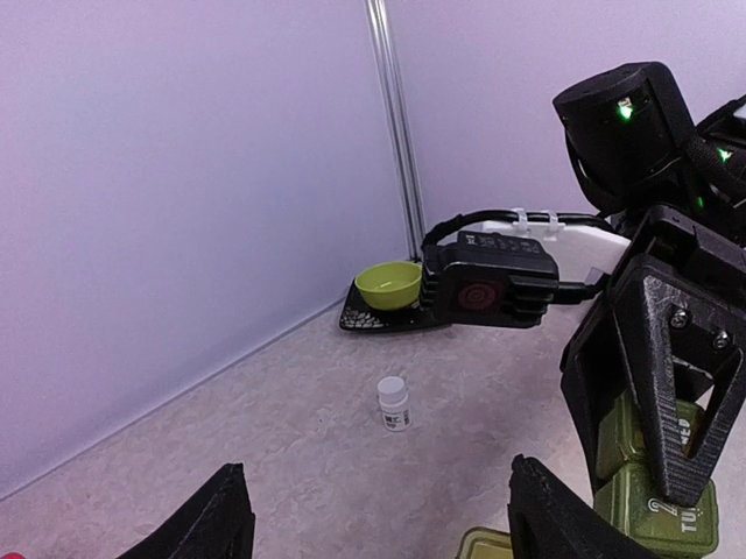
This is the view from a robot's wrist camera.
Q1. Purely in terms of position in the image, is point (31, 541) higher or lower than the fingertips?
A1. Lower.

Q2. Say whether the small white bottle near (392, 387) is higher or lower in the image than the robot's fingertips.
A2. Higher.

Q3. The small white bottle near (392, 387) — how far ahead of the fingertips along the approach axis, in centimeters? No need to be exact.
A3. 27 cm.

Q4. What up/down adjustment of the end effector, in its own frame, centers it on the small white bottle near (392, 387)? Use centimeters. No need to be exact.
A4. 20 cm down.

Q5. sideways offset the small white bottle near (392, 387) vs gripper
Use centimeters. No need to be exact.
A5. 2 cm to the right.

